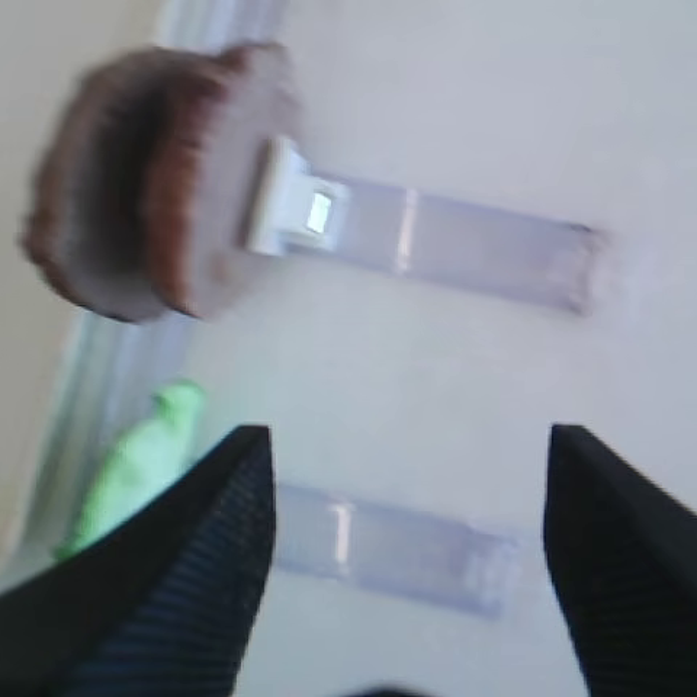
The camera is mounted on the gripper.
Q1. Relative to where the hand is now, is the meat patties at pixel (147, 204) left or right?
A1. Left.

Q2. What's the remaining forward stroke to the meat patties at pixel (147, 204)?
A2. The meat patties at pixel (147, 204): 3.3in.

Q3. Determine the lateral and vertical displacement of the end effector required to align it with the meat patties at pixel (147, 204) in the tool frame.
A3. Move 2.7in to the left and 1.1in up.

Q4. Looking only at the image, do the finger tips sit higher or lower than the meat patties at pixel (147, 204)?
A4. The finger tips are lower in the image.

